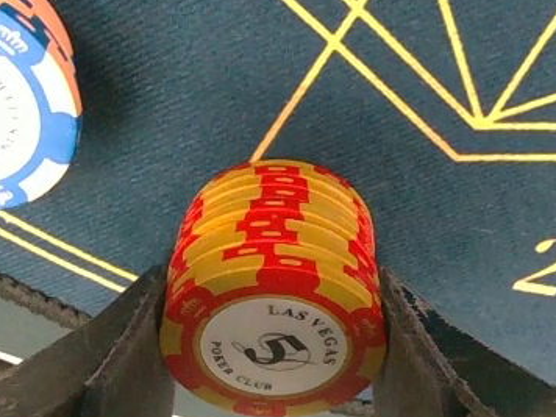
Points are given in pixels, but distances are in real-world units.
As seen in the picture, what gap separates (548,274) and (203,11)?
0.095 m

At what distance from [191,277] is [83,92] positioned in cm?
4.1

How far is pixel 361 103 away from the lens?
0.413 ft

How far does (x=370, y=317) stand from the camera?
0.116m

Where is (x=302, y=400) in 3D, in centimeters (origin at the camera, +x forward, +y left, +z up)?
(12.7, -0.4, -3.6)

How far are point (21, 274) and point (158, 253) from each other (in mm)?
33

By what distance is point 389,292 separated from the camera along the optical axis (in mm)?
124

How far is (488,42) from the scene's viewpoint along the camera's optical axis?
11.8 cm

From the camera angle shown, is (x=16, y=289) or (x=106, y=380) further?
(x=16, y=289)

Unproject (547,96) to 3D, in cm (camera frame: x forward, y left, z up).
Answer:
(12.4, -4.9, 2.1)

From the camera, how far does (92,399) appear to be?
79 mm

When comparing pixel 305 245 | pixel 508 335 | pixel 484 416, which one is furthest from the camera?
pixel 508 335

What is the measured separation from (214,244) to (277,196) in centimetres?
1.5

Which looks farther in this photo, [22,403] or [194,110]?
[194,110]

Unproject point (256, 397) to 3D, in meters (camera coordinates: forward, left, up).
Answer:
(0.127, 0.004, -0.035)

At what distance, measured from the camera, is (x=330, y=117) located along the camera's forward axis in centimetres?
12.8

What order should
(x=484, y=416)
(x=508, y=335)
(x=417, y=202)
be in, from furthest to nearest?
(x=508, y=335) → (x=417, y=202) → (x=484, y=416)

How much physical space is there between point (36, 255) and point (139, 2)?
0.216 feet

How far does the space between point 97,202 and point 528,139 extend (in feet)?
0.287

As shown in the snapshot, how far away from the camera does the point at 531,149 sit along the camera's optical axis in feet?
0.430

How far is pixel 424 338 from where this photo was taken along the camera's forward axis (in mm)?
102

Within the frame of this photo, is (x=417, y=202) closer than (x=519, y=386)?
No

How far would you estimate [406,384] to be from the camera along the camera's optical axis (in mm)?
106
